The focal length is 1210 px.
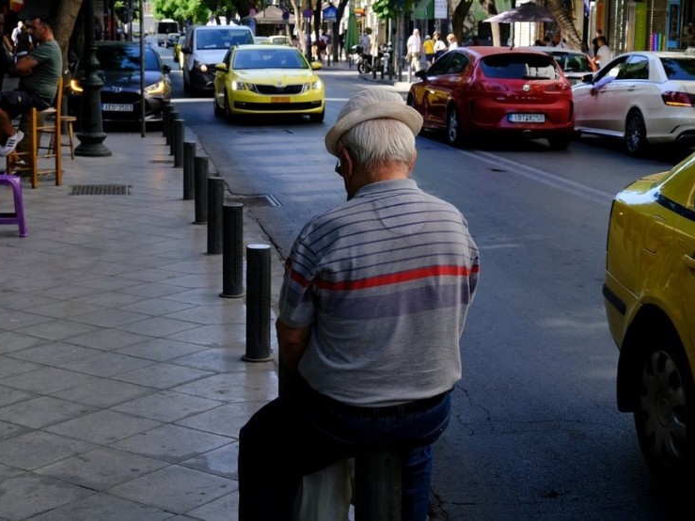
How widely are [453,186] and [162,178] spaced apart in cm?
369

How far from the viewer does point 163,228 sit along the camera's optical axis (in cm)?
1133

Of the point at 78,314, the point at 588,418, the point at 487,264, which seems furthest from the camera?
the point at 487,264

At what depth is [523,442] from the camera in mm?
5564

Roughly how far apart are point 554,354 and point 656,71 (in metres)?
12.0

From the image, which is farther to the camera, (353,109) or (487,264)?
(487,264)

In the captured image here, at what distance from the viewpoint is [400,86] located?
4206 cm

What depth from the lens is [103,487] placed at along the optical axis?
4818 mm

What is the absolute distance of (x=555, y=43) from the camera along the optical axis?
33245 millimetres

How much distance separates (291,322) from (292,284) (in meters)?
0.11

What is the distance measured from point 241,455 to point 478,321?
468 cm

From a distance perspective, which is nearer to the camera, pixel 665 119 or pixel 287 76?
pixel 665 119

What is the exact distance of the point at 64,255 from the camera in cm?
997

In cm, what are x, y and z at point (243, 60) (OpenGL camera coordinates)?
(-209, 399, -2426)

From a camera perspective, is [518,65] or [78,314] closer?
[78,314]

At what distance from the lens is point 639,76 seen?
1852 cm

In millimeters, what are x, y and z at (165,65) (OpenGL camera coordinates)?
(-3591, 3862, -24064)

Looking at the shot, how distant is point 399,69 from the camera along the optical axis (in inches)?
1883

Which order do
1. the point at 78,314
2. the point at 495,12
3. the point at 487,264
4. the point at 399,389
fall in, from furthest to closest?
the point at 495,12
the point at 487,264
the point at 78,314
the point at 399,389

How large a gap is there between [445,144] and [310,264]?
17.1m

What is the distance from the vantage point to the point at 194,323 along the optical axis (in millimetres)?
7639

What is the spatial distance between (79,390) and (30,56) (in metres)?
7.18

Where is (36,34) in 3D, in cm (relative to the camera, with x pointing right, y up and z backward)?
(-337, 245, -1320)
